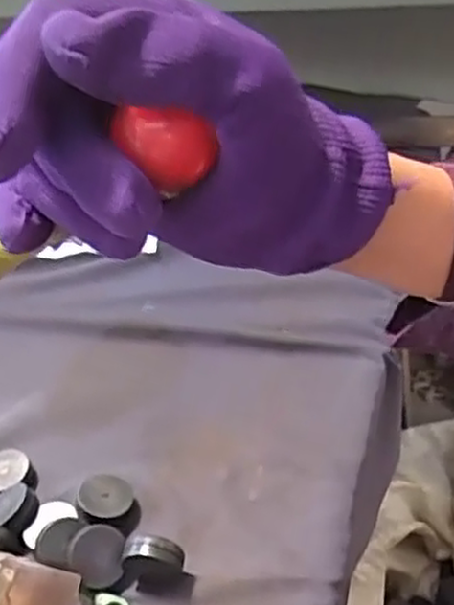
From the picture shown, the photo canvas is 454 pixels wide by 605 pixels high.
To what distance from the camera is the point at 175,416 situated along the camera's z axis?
49.4 cm

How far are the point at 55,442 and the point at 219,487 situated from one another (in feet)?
0.389

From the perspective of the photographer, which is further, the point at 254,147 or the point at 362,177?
the point at 362,177

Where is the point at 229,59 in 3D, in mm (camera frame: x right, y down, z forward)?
(1, -65, 199)

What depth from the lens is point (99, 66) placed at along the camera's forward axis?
0.607 feet

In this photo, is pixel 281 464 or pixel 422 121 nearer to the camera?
pixel 281 464

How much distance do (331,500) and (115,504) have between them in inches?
5.01

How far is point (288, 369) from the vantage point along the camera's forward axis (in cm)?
52.0

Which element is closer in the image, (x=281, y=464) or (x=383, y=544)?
(x=281, y=464)

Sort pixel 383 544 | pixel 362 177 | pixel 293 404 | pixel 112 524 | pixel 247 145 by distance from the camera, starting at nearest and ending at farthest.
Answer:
1. pixel 247 145
2. pixel 362 177
3. pixel 112 524
4. pixel 293 404
5. pixel 383 544

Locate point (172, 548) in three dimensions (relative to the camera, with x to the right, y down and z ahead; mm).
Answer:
(-29, 131, 400)

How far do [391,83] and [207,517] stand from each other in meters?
0.520

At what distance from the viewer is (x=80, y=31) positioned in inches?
7.15

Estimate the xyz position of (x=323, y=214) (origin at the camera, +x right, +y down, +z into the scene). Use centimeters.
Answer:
(3.2, -2.9, 24.5)

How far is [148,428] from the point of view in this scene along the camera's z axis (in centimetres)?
49.4

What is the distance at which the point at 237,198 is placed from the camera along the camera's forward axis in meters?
0.230

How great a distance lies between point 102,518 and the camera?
43.2cm

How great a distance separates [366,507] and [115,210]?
421mm

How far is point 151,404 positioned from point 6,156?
33.0 centimetres

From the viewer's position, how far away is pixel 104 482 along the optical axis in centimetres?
45.4

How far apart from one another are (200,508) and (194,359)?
0.120 meters

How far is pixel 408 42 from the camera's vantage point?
0.667 metres

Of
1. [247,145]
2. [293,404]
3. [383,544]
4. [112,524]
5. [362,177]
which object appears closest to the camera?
[247,145]
